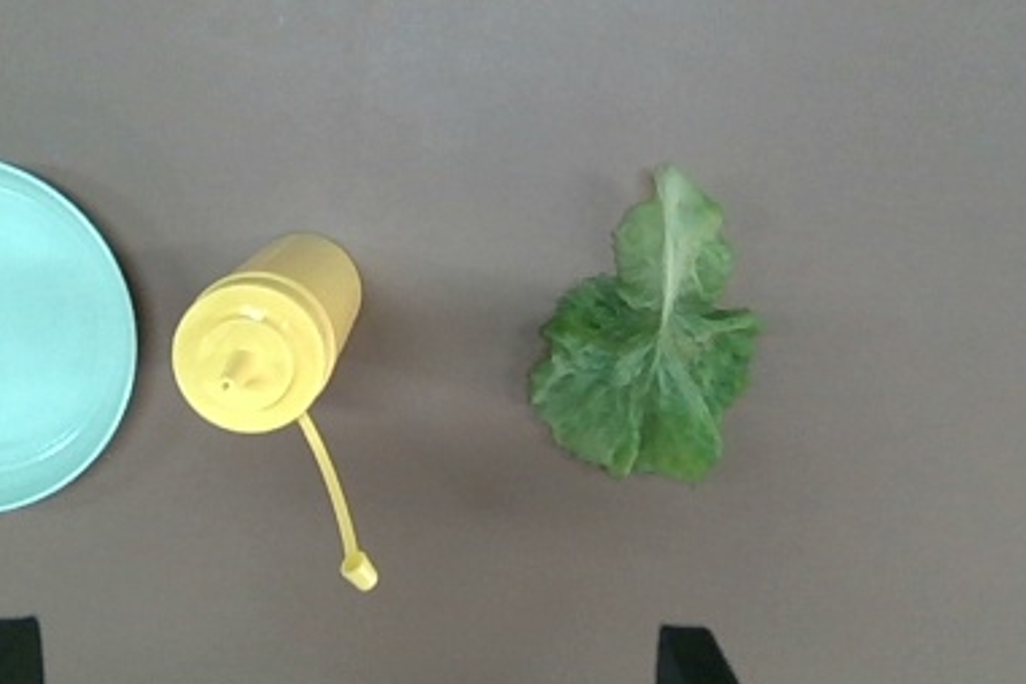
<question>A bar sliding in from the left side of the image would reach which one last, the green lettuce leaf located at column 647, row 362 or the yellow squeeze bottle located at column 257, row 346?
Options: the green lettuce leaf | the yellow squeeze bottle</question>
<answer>the green lettuce leaf</answer>
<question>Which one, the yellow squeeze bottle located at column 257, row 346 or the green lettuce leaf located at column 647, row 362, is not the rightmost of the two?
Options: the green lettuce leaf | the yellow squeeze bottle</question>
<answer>the yellow squeeze bottle</answer>
